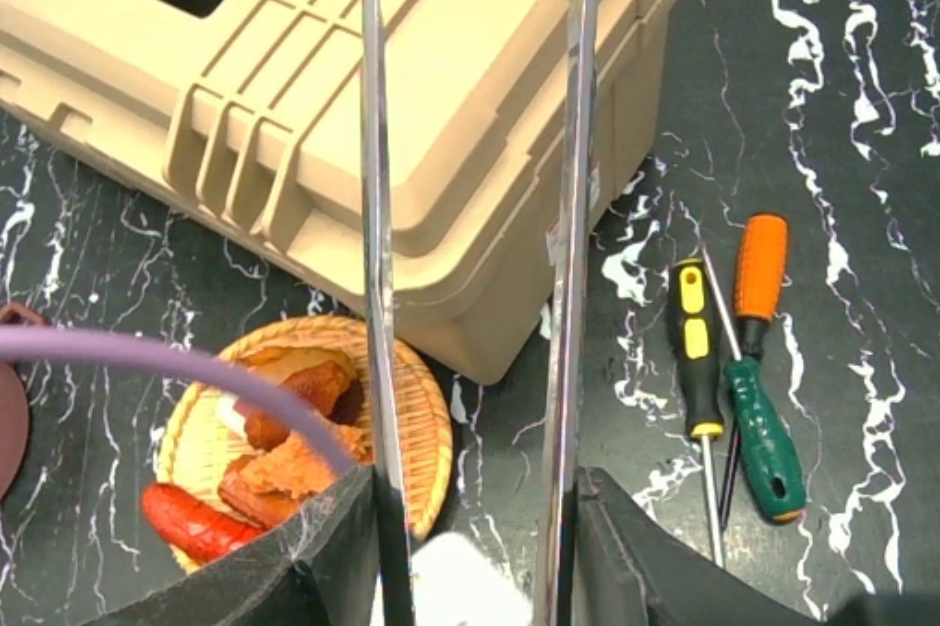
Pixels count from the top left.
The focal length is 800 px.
> With x increasing rightward, is the step dx from the image centre to the big tan toolbox seen at (189, 84) positive?
no
> After the wrist spins the camera 360 degrees about its viewing axis, where does the woven plate seen at (200, 445) appear, left or right?
left
